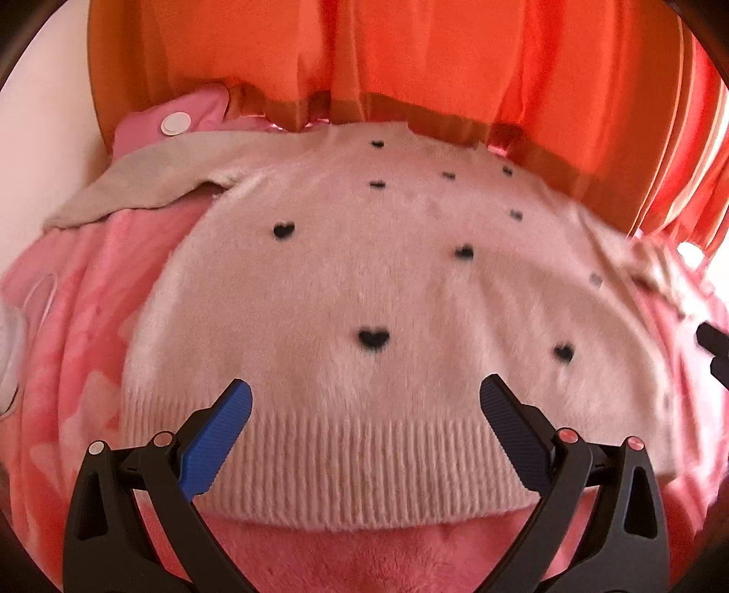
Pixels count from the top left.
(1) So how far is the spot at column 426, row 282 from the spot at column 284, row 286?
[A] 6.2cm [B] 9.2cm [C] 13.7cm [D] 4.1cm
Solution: B
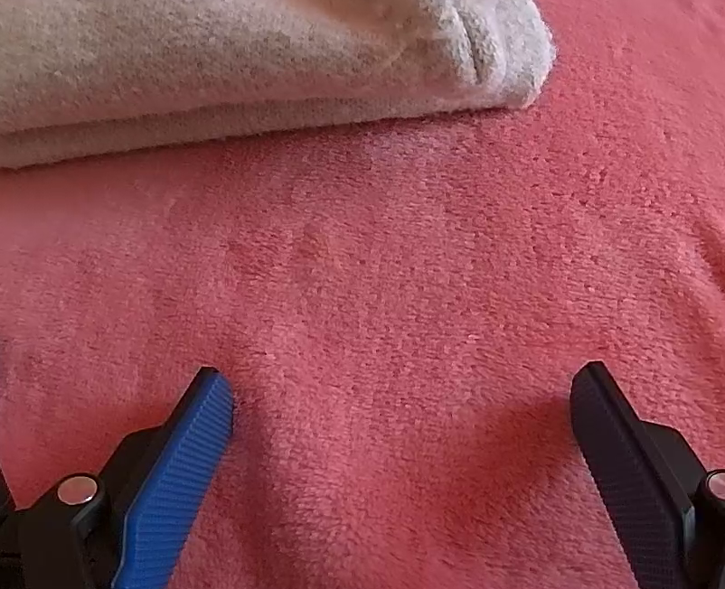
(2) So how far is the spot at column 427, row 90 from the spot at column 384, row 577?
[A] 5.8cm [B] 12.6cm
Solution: B
